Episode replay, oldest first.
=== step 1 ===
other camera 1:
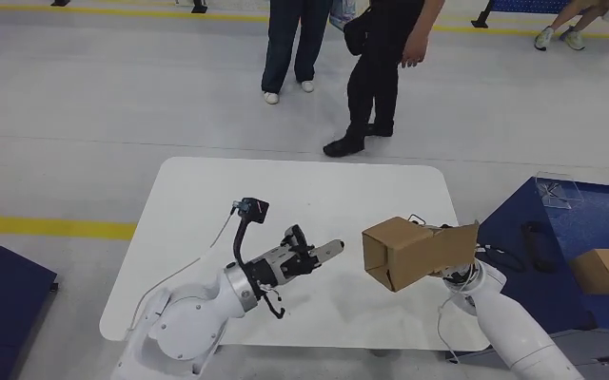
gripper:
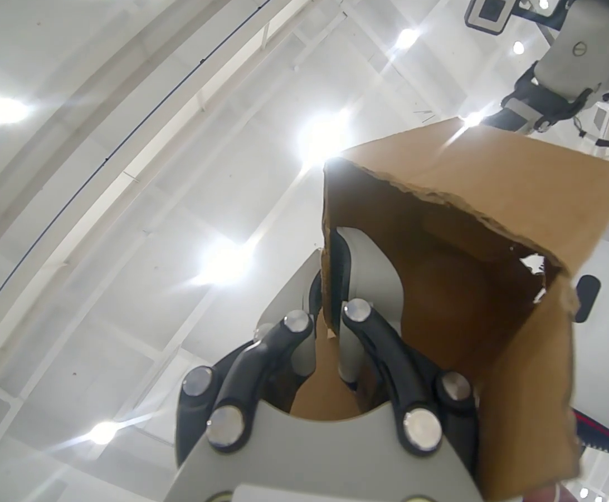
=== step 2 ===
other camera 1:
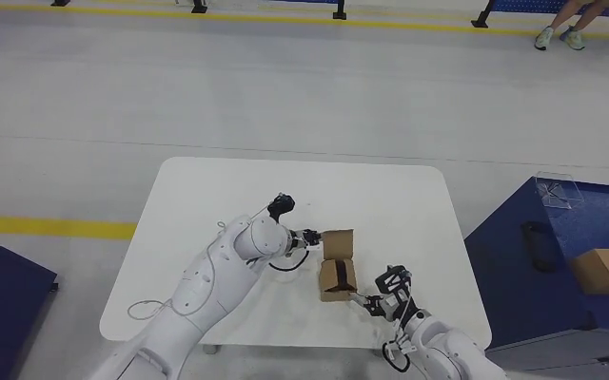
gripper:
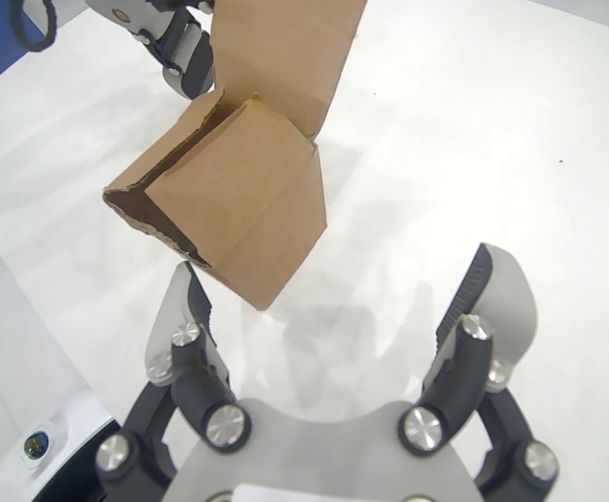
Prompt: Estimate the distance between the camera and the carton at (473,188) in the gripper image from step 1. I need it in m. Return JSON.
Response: {"result_m": 0.08}

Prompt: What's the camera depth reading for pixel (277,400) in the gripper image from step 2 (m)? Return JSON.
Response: {"result_m": 0.16}

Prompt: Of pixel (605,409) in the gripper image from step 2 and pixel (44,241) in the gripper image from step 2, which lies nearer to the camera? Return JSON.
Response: {"result": "pixel (605,409) in the gripper image from step 2"}

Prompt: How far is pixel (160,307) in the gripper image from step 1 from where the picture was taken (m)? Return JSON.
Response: {"result_m": 4.06}

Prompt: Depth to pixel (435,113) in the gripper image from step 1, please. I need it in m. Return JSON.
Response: {"result_m": 3.58}

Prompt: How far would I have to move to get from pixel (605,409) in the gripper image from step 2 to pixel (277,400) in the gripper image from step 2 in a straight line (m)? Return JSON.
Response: {"result_m": 0.19}

